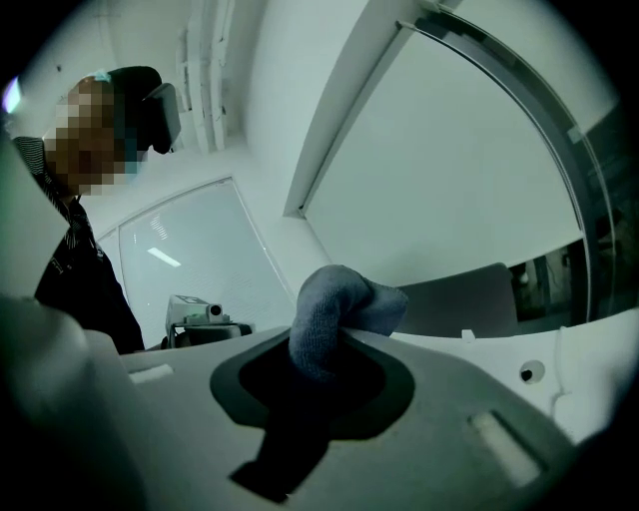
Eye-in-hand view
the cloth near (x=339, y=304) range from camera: 10.2 cm
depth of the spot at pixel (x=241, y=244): 110.6 cm
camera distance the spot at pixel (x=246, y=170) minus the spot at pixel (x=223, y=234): 21.6 cm
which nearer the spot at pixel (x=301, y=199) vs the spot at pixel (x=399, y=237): the spot at pixel (x=399, y=237)
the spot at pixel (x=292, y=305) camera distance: 108.5 cm
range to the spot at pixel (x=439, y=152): 34.7 cm
